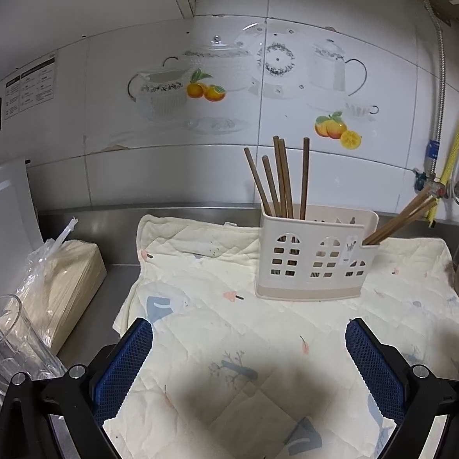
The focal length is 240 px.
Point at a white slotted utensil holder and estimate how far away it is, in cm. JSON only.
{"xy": [315, 258], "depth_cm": 34.2}
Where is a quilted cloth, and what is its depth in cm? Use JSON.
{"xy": [249, 404], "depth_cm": 22.7}
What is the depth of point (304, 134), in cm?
38.2
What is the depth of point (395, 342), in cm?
30.1
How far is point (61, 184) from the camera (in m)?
0.369
